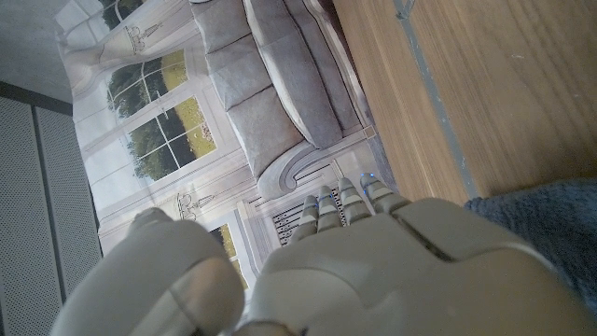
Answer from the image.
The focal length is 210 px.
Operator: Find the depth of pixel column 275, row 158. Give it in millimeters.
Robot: About 561 mm.
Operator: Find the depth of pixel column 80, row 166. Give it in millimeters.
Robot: About 1251 mm.
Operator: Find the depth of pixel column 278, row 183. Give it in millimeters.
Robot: About 552 mm.
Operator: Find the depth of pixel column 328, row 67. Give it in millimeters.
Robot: About 541 mm.
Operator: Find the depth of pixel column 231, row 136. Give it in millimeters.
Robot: About 579 mm.
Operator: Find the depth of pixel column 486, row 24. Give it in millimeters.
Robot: About 165 mm.
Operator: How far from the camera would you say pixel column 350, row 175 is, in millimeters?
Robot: About 529 mm.
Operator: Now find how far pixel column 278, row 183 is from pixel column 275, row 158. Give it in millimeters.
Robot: About 63 mm.
